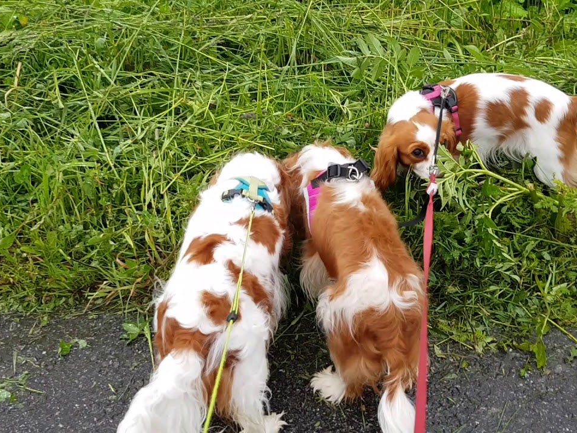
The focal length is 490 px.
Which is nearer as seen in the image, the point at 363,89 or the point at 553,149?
the point at 553,149

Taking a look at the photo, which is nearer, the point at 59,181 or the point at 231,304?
the point at 231,304

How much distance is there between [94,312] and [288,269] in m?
1.03

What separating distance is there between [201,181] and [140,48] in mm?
1364

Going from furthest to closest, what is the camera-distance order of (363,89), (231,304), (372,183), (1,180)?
(363,89), (1,180), (372,183), (231,304)

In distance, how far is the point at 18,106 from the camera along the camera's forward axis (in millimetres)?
3365

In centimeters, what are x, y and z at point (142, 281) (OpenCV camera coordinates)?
(-76, 34, 259)

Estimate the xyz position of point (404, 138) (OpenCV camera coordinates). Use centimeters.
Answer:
(66, -44, 281)

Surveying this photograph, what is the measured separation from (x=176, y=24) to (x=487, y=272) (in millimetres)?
2890

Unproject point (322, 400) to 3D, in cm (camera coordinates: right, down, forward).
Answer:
(15, 82, 221)

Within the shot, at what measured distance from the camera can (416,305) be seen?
6.46ft

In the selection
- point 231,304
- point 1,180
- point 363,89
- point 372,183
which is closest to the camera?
point 231,304

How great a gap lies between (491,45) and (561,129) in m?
1.41

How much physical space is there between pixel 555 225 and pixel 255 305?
1837 millimetres

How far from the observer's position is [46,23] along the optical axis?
12.6ft

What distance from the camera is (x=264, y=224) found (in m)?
2.21

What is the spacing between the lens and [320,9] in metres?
4.05

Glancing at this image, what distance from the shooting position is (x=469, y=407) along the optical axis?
2170 millimetres

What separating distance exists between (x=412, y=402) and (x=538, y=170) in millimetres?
1755

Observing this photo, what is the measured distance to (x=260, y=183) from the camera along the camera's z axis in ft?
7.78

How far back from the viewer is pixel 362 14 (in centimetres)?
421

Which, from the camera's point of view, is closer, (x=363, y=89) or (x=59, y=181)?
(x=59, y=181)

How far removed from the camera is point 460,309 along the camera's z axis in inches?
98.9
